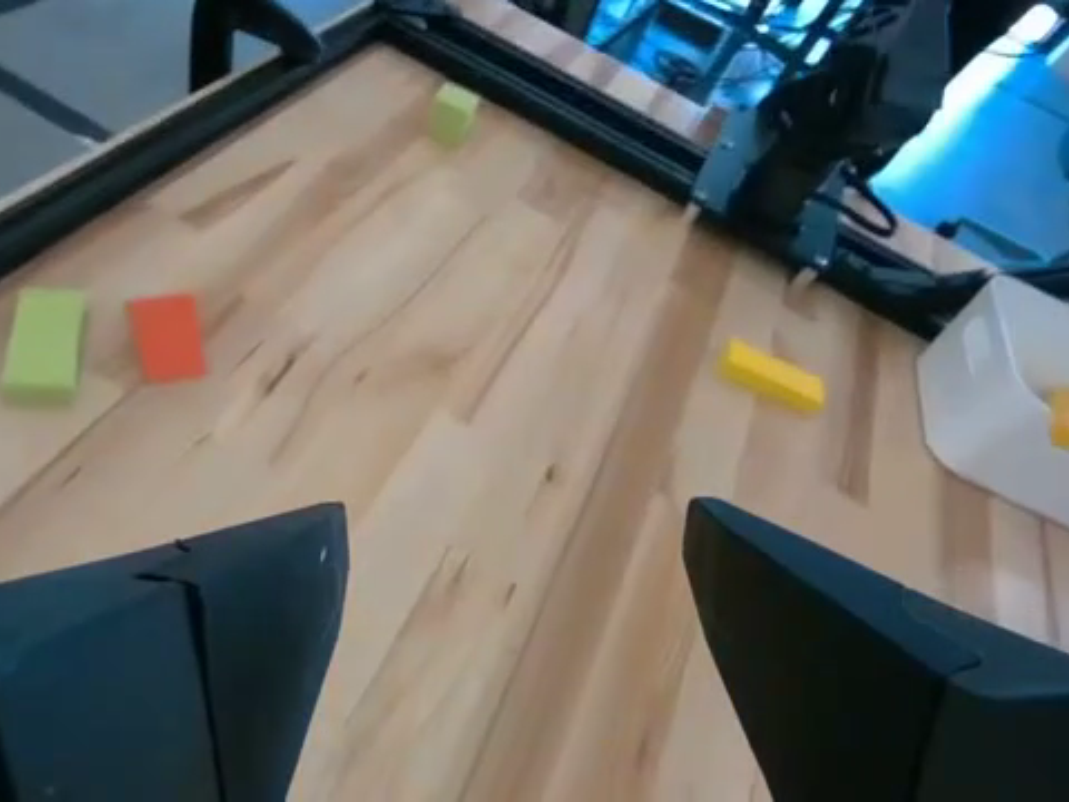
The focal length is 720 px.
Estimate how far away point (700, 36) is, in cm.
264.6
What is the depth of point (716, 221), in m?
0.59
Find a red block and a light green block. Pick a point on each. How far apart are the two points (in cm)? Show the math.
Red block: pixel (161, 315), depth: about 38.0 cm
Light green block: pixel (36, 379), depth: about 33.2 cm
Gap in the image plane: about 5.3 cm
Depth gap = 38.0 - 33.2 = 4.8 cm
Straight-line distance = sqrt(gap in the image plane^2 + depth gap^2) = sqrt(5.3^2 + 4.8^2) = 7.2 cm
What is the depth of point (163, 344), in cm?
37.3
